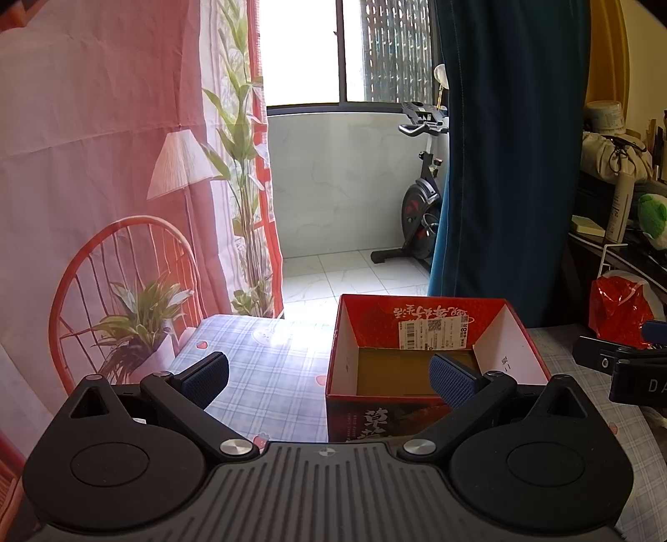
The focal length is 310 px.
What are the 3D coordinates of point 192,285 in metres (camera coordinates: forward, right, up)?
(0.653, -0.303, -0.011)

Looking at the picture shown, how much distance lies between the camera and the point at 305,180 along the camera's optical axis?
2.012 meters

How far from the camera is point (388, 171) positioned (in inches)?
80.81

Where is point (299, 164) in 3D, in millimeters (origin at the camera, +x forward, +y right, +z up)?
(1954, -187, 766)

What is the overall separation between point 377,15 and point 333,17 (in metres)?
0.355

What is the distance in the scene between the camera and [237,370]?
0.552m

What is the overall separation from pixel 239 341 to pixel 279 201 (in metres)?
1.578

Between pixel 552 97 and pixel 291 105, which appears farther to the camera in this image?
pixel 291 105

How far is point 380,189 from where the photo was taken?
2109 mm

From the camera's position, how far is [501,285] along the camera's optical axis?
602 millimetres

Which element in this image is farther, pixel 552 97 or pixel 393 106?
pixel 393 106

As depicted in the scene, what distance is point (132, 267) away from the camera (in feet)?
1.503

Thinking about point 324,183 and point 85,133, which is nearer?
point 85,133

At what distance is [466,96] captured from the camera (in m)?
0.439

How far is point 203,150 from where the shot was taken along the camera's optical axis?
631mm

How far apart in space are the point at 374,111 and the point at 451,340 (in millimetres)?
1843

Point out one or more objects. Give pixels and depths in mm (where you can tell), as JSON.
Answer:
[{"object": "printed pink backdrop", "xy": [104, 146], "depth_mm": 352}, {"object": "window", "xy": [309, 50]}, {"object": "exercise bike", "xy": [421, 200], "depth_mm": 1742}, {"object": "white tiled floor", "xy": [334, 271], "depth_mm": 2030}]

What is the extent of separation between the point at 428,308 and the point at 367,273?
4.781ft
